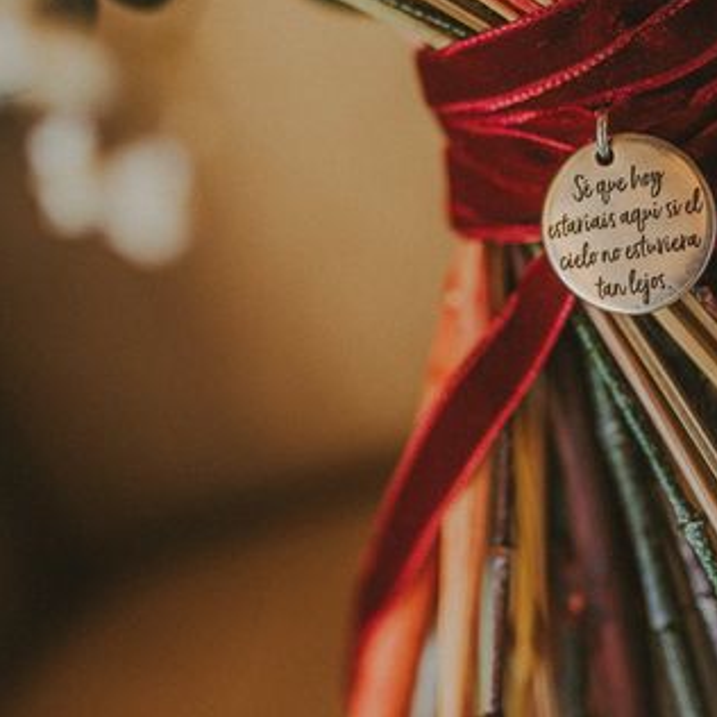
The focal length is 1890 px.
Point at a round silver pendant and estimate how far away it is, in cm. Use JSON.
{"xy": [629, 223], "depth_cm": 25.8}
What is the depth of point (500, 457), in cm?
28.0
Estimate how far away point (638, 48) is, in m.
0.257
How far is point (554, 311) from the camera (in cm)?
26.9
